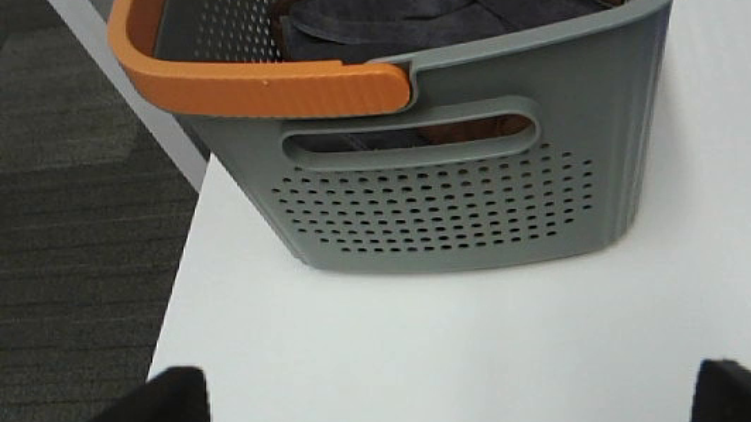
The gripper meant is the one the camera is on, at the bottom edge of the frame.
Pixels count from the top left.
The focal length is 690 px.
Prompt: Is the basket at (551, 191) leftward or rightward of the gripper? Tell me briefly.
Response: Pretty sure it's right.

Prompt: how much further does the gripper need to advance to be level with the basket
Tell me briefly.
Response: 9.7 inches more.

